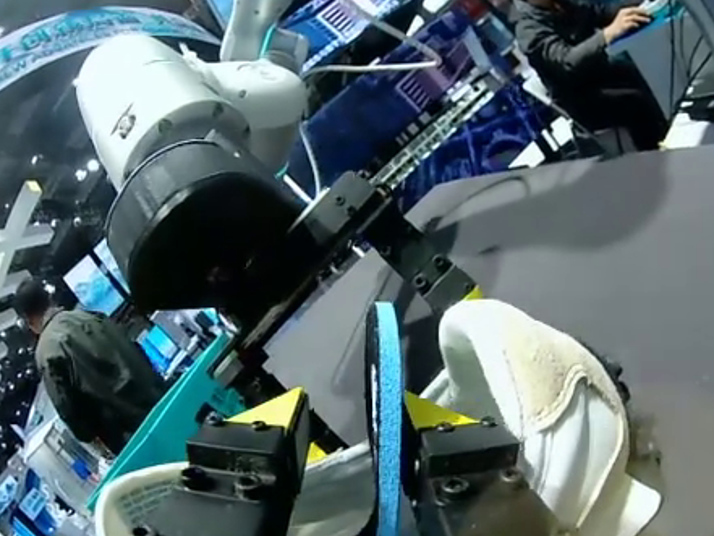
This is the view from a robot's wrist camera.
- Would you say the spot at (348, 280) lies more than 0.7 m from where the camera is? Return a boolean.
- True
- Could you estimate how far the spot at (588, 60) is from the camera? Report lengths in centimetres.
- 78.7 cm
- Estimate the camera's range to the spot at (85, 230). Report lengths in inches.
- 206.7 in
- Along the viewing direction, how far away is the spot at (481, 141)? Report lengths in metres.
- 2.373 m
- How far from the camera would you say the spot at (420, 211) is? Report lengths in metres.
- 0.832 m
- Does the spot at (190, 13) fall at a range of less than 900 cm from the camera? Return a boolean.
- True
